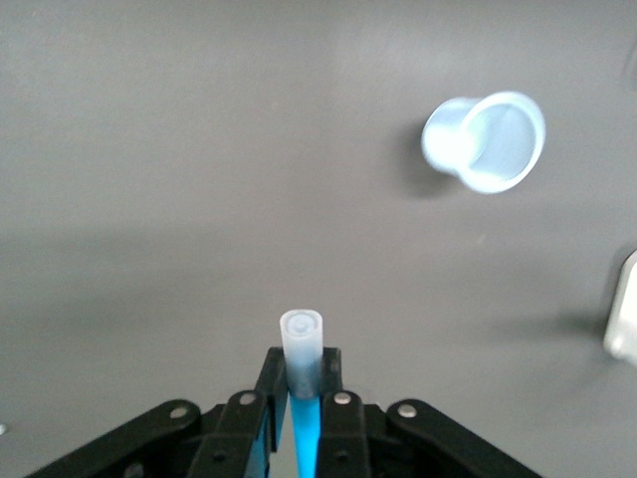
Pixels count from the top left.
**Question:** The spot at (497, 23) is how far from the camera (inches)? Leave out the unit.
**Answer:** 17

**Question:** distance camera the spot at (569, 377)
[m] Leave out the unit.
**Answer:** 0.60

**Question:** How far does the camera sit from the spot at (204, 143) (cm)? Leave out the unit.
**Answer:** 42

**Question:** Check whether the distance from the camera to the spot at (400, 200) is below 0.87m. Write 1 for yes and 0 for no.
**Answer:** 1

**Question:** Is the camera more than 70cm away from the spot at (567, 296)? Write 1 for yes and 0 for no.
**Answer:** 0

